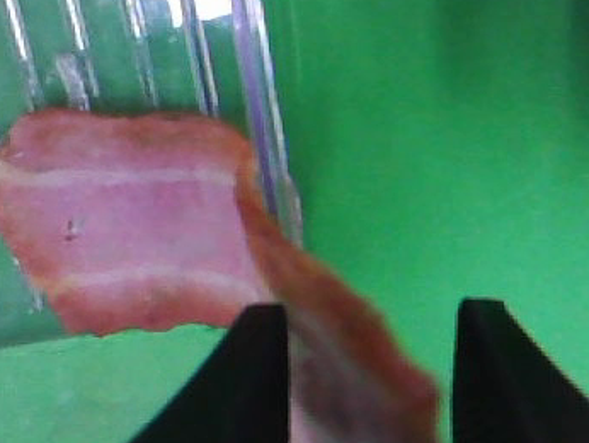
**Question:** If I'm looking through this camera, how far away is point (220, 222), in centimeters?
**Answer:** 17.4 centimeters or so.

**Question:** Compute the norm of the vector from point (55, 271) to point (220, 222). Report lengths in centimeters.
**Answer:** It comes to 3.5 centimeters.

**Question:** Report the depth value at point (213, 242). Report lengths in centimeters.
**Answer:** Somewhere near 17.6 centimeters.

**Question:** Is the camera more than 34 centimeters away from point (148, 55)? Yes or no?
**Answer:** no

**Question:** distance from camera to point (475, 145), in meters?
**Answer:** 0.171 meters or so.

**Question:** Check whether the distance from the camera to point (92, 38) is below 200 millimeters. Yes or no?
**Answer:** yes

